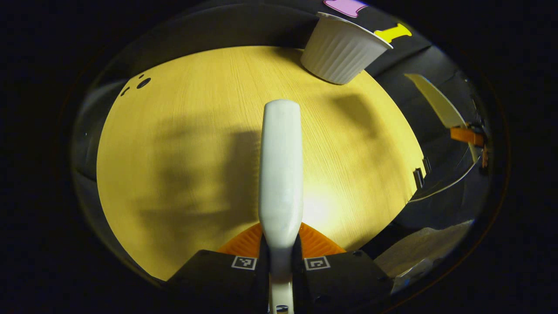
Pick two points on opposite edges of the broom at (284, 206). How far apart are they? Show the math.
True span ≈ 3.3 cm
Opposite edges: (258, 206), (303, 206)
Apparent span = 303 - 258 = 45 px
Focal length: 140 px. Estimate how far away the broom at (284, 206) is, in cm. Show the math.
Depth = focal length * true span / apparent span = 140 * 3.3 / 45 = 10.3 cm
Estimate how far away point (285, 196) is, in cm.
9.7
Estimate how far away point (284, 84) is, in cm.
27.5
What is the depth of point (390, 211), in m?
0.242
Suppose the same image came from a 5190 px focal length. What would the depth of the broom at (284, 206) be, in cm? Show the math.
Depth = focal length * true span / apparent span = 5190 * 3.3 / 45 = 380.6 cm
